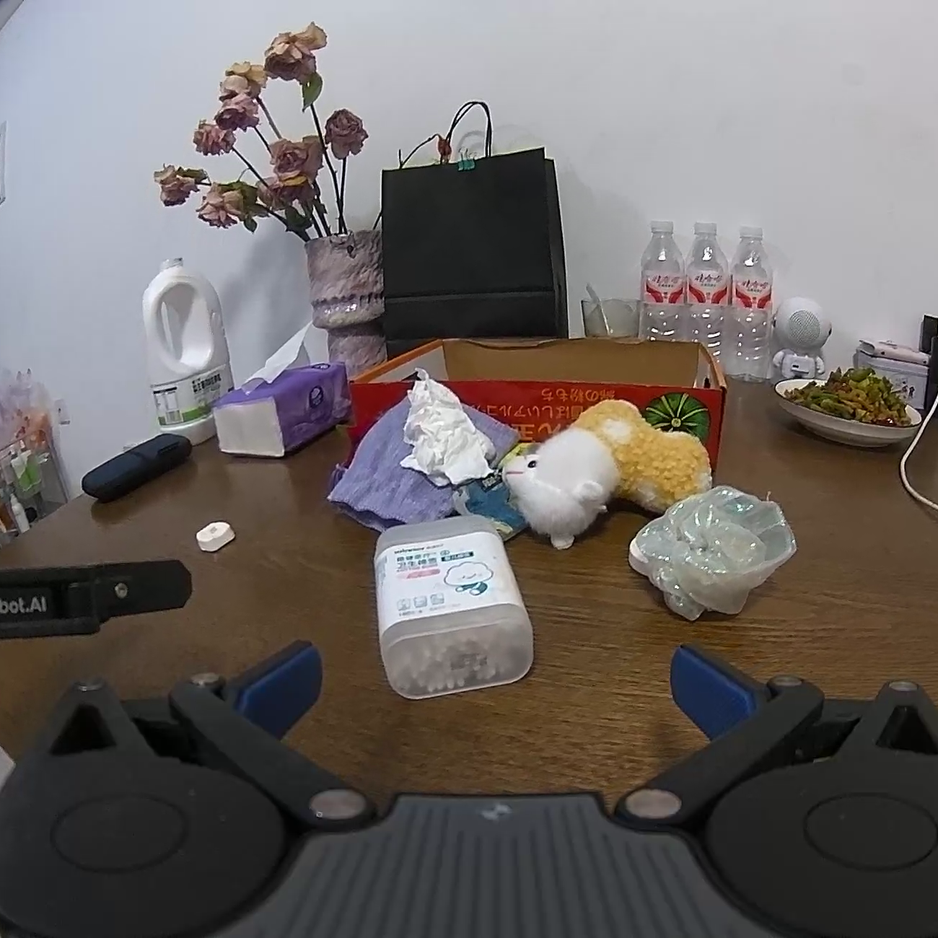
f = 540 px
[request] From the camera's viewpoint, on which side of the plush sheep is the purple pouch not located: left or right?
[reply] Right.
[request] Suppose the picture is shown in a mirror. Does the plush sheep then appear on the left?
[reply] Yes.
